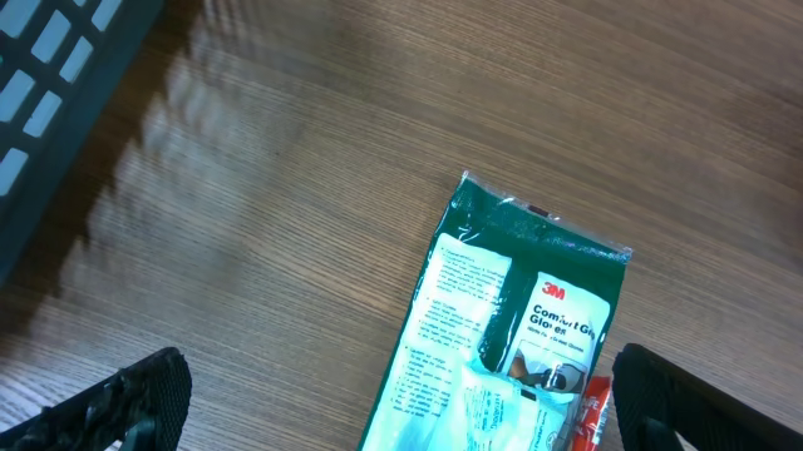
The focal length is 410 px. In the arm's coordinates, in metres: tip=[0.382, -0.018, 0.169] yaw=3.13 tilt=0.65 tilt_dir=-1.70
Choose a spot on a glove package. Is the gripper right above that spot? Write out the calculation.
Glove package: at (515, 338)
Where the gripper would land: (376, 328)
Error right in the image: about 0.090 m
Error up in the image: about -0.006 m
Image right, in the arm's axes = (cos(yaw), sin(yaw)) = (cos(3.13), sin(3.13)) = (-1.000, 0.012)
Image up, in the arm's axes = (-sin(yaw), cos(yaw)) = (-0.012, -1.000)
Move = error right * image right + error up * image up = 0.090 * (-1.000, 0.012) + (-0.006) * (-0.012, -1.000) = (-0.090, 0.007) m
Target = tip + move = (0.382, -0.018) + (-0.090, 0.007) = (0.292, -0.011) m
Distance to move = sqrt((-0.090)^2 + 0.007^2) = 0.090 m
Lined up (within 0.02 m)? 0.090 >= 0.02, so no
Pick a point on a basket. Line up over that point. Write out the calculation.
Basket: at (50, 75)
Where the gripper would land: (376, 328)
Error right in the image: about -0.191 m
Error up in the image: about 0.143 m
Image right, in the arm's axes = (cos(yaw), sin(yaw)) = (cos(3.13), sin(3.13)) = (-1.000, 0.012)
Image up, in the arm's axes = (-sin(yaw), cos(yaw)) = (-0.012, -1.000)
Move = error right * image right + error up * image up = -0.191 * (-1.000, 0.012) + 0.143 * (-0.012, -1.000) = (0.189, -0.145) m
Target = tip + move = (0.382, -0.018) + (0.189, -0.145) = (0.571, -0.163) m
Distance to move = sqrt(0.189^2 + (-0.145)^2) = 0.238 m
Lined up to begin with (within 0.02 m)? 0.238 >= 0.02, so no
